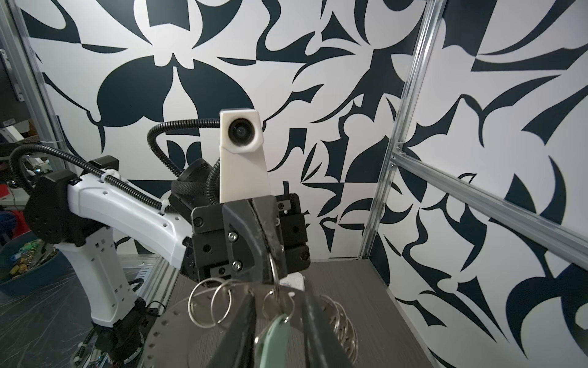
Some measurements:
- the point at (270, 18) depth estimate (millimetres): 528
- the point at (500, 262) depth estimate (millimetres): 419
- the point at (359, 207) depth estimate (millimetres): 811
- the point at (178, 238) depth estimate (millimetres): 280
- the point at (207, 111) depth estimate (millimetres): 601
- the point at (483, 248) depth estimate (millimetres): 448
